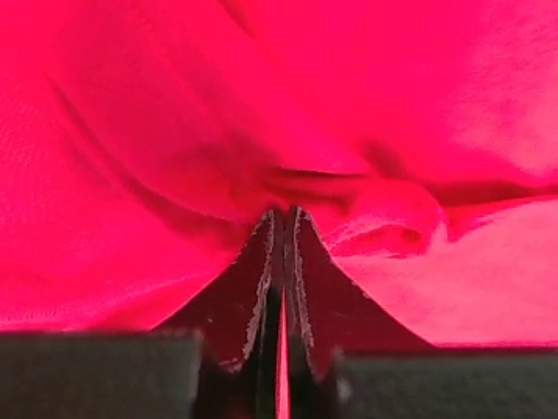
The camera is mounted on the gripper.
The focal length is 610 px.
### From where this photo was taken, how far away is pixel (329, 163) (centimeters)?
16.3 centimeters

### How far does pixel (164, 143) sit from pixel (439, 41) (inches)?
3.0 inches

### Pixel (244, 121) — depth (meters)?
0.151 meters

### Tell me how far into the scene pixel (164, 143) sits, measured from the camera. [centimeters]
15.2 centimeters

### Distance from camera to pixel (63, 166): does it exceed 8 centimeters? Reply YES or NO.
YES

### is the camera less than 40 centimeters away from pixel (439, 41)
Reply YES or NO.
YES

